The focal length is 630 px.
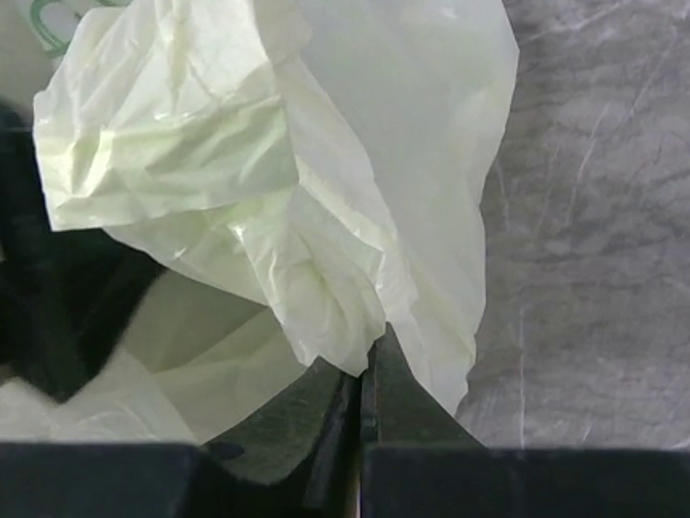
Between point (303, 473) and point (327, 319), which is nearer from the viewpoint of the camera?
point (303, 473)

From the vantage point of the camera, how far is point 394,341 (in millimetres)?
128

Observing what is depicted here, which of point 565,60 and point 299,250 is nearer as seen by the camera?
point 299,250

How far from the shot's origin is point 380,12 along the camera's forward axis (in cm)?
20.6

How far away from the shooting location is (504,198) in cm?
25.4

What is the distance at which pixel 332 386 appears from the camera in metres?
0.10

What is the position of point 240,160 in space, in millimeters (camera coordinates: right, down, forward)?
(-17, -17, 107)

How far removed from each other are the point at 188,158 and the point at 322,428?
5.1 cm

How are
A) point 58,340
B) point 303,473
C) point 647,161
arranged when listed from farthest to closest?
point 647,161 → point 58,340 → point 303,473

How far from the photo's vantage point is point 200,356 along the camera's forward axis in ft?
0.96

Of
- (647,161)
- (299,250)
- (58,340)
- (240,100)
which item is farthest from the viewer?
(647,161)

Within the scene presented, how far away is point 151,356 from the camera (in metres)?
0.29

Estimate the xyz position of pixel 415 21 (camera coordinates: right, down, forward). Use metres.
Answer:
(0.024, -0.079, 0.208)

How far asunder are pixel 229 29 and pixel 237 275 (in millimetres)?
47

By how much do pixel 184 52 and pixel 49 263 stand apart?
0.10 m

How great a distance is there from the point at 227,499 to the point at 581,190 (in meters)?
0.23

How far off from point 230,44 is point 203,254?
4.1 centimetres

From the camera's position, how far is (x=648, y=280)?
235 mm

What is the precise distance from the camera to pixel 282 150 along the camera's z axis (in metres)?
0.11

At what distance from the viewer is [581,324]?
24.4cm

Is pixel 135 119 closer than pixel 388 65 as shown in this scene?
Yes

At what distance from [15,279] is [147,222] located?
7.9cm

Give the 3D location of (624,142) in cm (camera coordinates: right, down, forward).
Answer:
(10.8, -4.5, 23.6)
